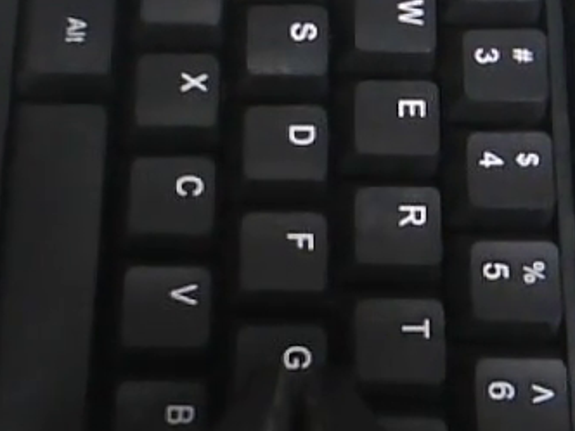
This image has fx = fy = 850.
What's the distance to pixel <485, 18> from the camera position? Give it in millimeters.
153 millimeters.
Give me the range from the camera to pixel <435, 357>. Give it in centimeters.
13.7 centimeters.
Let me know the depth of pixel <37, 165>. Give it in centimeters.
14.7 centimeters.
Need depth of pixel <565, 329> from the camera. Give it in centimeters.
14.0 centimeters.
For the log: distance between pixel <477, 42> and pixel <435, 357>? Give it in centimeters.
5.6 centimeters.
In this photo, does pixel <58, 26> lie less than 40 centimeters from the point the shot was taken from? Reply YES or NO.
YES.
